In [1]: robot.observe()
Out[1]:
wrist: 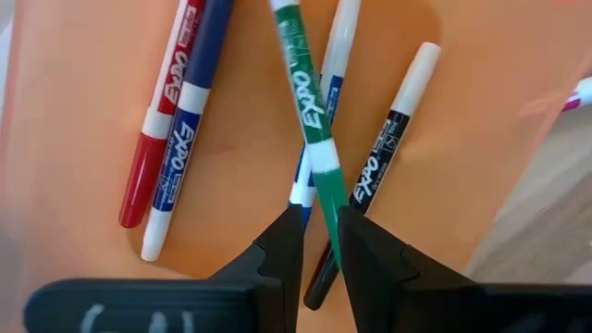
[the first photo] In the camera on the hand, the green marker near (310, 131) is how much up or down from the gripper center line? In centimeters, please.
3.1 up

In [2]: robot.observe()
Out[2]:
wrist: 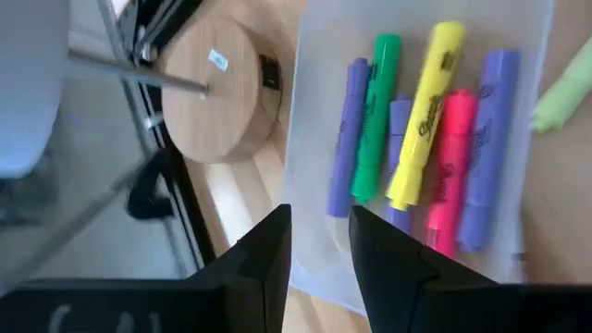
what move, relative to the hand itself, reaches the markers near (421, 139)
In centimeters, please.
6.6 to the right / 1.0 up / 8.5 forward

